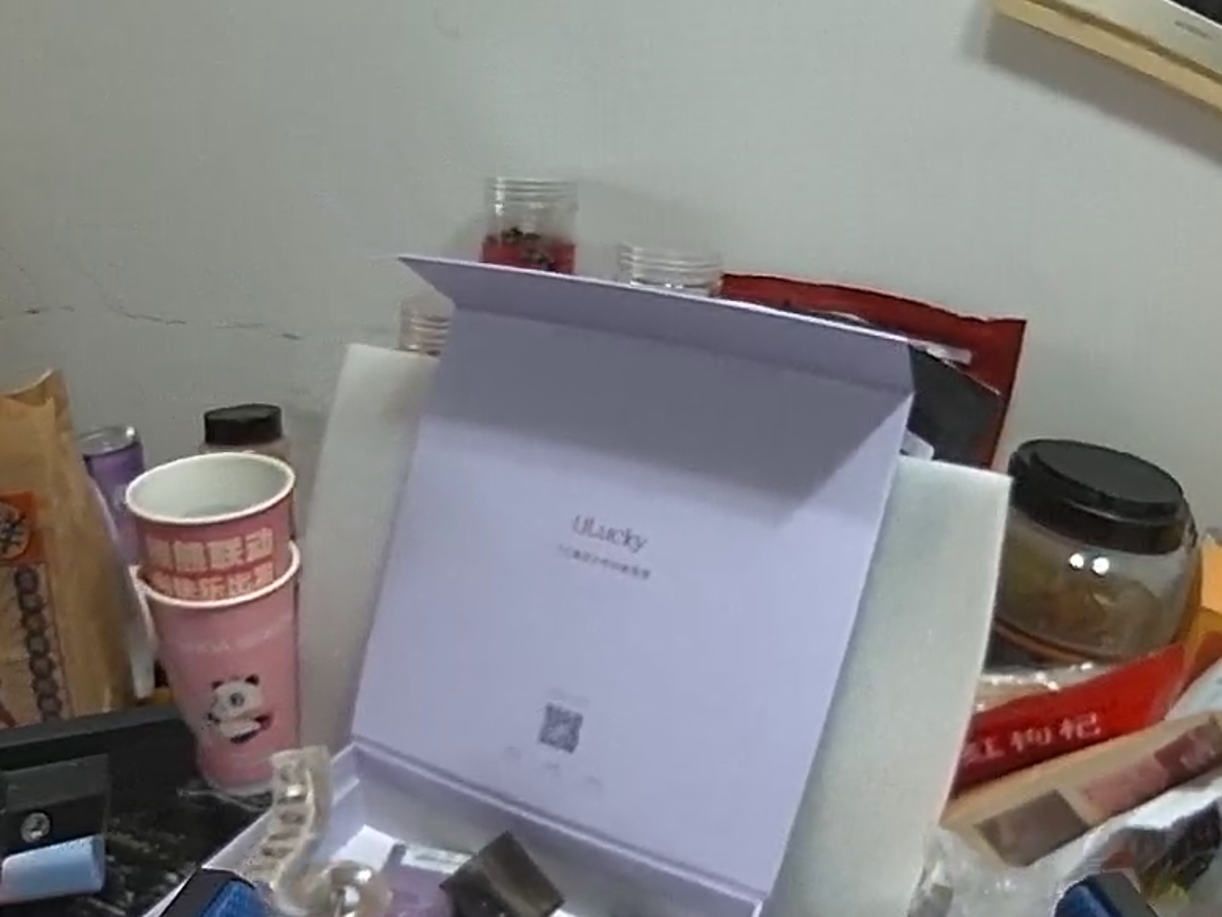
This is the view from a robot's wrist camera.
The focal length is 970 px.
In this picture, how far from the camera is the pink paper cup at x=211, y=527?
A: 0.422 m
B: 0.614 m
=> A
